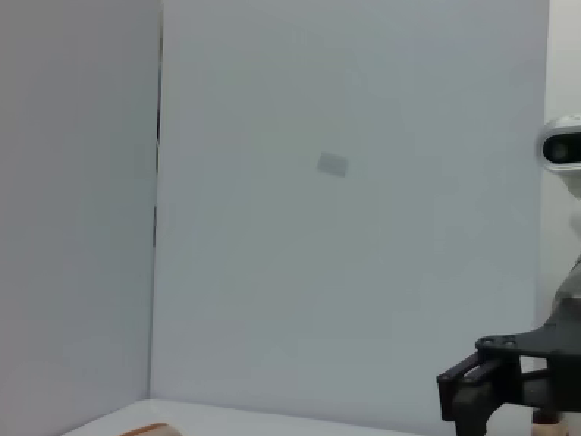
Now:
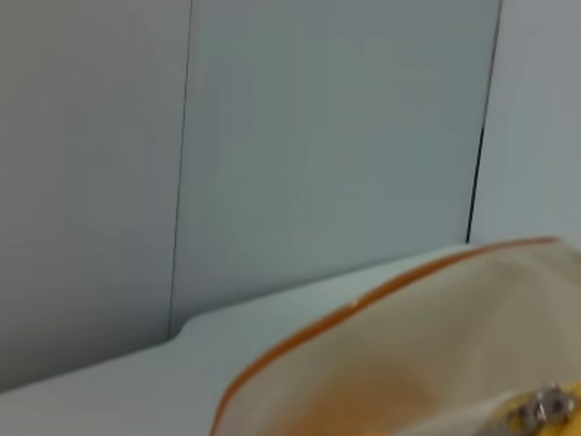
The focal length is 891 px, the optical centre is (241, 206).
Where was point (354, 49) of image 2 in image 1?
[27, 240]
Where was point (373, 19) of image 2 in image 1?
[43, 213]
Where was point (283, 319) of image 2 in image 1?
out of view
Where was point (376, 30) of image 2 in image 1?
[46, 222]
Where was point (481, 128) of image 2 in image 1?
[151, 292]
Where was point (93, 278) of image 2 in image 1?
out of view
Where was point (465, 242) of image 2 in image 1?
[147, 394]
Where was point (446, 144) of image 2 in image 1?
[121, 310]
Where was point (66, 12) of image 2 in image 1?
out of view
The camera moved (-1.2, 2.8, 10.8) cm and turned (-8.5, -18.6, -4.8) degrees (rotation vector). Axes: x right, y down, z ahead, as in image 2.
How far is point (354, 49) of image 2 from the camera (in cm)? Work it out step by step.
Same point in image 1: (27, 240)
Lens distortion: small
With the camera's turn undone = (27, 240) rotated by (8.5, 18.6, 4.8) degrees = (324, 101)
Parallax in y = 101 - 49 = 52 px
Pixels from centre = 101 - 206 = -105 px
Depth = (focal length * move down - pixels from centre * move ahead) / parallax = (891 * 2.8 - (-105) * 10.8) / 52 = (2494.8 - (-1134)) / 52 = 3628.8 / 52 = 69.8 cm
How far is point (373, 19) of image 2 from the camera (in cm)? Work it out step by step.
Same point in image 1: (43, 213)
Lens distortion: small
With the camera's turn undone = (43, 213) rotated by (8.5, 18.6, 4.8) degrees = (341, 76)
Parallax in y = 76 - 19 = 57 px
Pixels from centre = 76 - 206 = -130 px
Depth = (focal length * move down - pixels from centre * move ahead) / parallax = (891 * 2.8 - (-130) * 10.8) / 57 = (2494.8 - (-1404)) / 57 = 3898.8 / 57 = 68.4 cm
